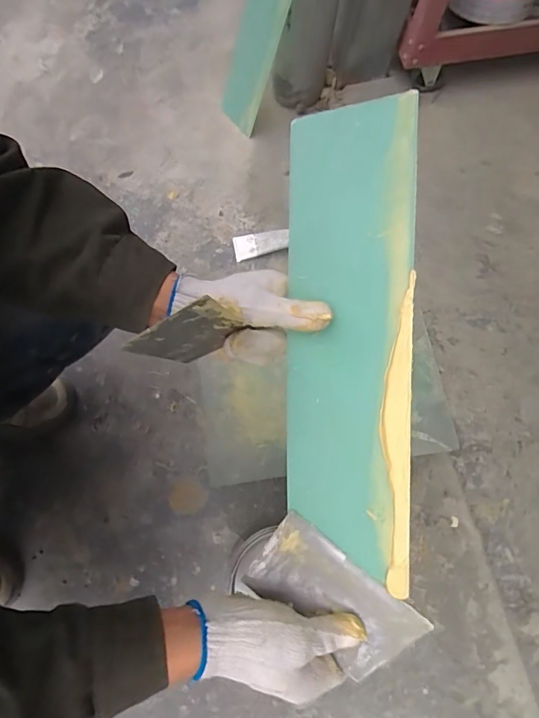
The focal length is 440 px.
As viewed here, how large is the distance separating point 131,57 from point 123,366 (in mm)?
710

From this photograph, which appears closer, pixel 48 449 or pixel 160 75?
pixel 48 449

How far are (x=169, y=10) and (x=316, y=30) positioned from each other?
0.445 metres

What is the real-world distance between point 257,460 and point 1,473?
0.420 metres

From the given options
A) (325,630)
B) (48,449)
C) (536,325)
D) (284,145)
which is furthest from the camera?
(284,145)

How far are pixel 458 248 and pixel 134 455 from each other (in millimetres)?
710

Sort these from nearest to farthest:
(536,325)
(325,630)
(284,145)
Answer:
(325,630) < (536,325) < (284,145)

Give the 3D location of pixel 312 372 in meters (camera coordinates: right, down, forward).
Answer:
(0.036, 0.012, 0.375)

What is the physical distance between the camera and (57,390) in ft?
2.379

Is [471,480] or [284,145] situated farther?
[284,145]

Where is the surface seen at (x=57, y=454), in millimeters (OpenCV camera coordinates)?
(-351, 158, 731)

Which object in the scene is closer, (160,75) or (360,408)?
(360,408)

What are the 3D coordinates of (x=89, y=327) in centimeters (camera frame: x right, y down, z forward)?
(-18.5, -3.3, 45.6)

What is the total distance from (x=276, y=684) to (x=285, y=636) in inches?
1.45

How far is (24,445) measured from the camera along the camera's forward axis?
726 mm

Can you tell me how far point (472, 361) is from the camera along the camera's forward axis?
0.795 metres

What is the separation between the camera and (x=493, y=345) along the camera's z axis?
2.642ft

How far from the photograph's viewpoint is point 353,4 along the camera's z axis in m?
0.837

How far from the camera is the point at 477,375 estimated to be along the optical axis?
2.589 ft

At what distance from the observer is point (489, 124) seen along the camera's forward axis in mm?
932

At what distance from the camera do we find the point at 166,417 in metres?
0.753

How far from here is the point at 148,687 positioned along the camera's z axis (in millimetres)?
310

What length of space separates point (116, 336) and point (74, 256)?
17.31 inches
